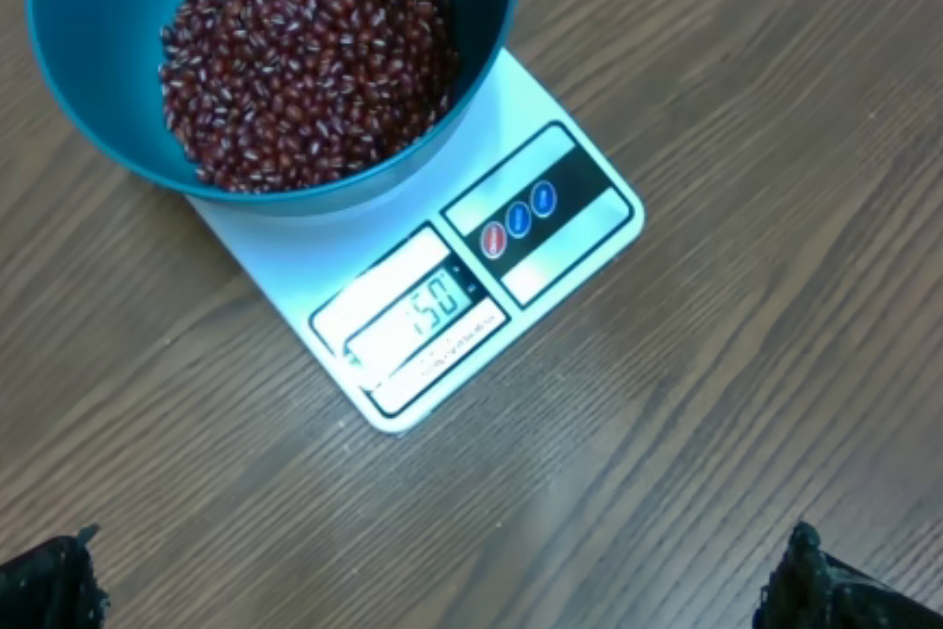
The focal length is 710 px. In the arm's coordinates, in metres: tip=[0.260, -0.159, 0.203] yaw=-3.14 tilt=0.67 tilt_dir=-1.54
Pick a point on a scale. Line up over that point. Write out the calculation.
Scale: pixel (484, 263)
Going straight down, the gripper lands at: (449, 512)
Offset right in the image ≈ 0.014 m
Offset up in the image ≈ 0.104 m
Image right, in the arm's axes = (cos(yaw), sin(yaw)) = (cos(-3.14), sin(-3.14)) = (-1.000, -0.002)
Image up, in the arm's axes = (-sin(yaw), cos(yaw)) = (0.002, -1.000)
Move = offset right × image right + offset up × image up = 0.014 × (-1.000, -0.002) + 0.104 × (0.002, -1.000) = (-0.014, -0.104) m
Target = tip + move = (0.260, -0.159) + (-0.014, -0.104) = (0.246, -0.263) m
Length of the move = √((-0.014)² + (-0.104)²) = 0.105 m
Lined up to begin with (within 0.02 m)? 0.105 ≥ 0.02, so no
